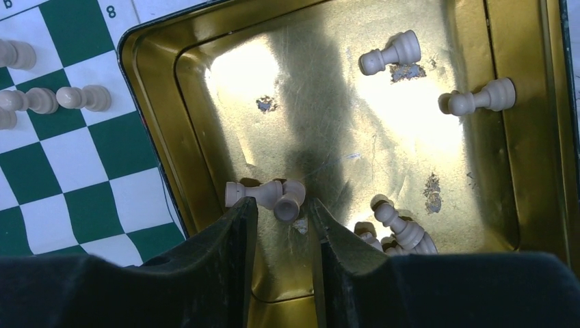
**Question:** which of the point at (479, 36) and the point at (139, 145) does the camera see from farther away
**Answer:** the point at (139, 145)

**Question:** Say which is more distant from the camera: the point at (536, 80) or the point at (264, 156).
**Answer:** the point at (264, 156)

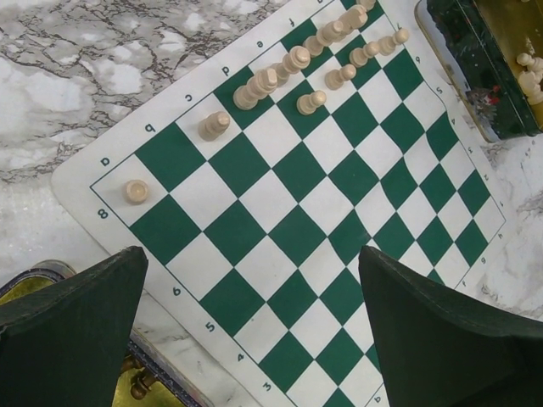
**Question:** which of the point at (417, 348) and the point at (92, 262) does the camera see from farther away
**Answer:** the point at (92, 262)

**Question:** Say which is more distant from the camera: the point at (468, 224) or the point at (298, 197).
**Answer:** the point at (468, 224)

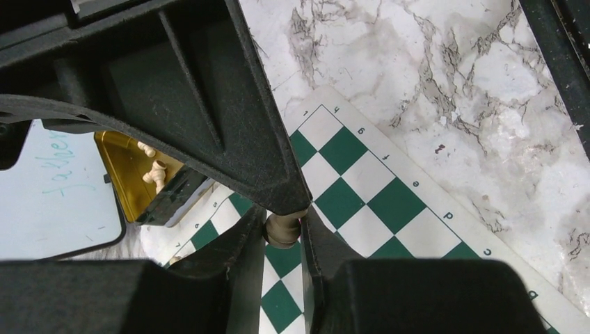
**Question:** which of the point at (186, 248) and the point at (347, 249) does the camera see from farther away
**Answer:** the point at (186, 248)

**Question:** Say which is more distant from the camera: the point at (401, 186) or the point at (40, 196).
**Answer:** the point at (40, 196)

